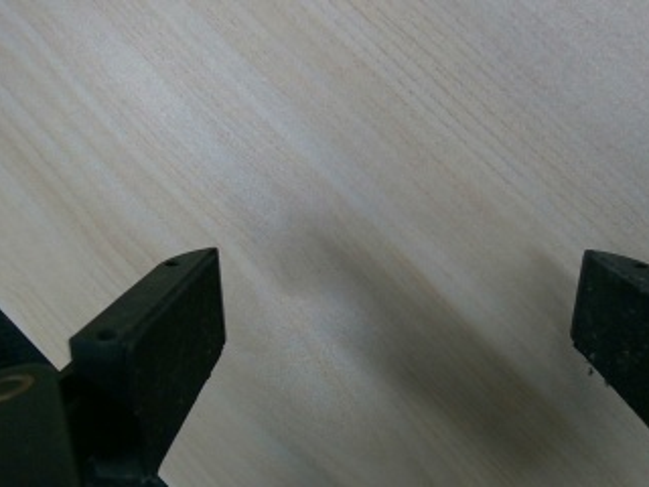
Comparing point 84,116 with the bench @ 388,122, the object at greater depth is point 84,116.
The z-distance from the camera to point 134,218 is 14 cm.
